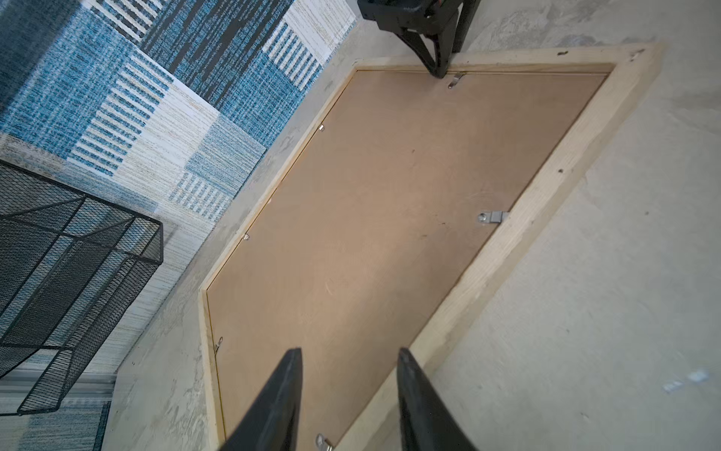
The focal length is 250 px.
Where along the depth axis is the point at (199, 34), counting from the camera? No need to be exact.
It's about 0.44m away.

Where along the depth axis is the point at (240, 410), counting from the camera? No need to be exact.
It's about 0.25m away.

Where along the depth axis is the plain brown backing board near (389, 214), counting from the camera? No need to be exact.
It's about 0.24m away.

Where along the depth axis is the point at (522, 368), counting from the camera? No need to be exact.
It's about 0.14m away.

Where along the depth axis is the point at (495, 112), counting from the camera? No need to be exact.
It's about 0.21m away.

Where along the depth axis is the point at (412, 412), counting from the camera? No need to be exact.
It's about 0.07m away.

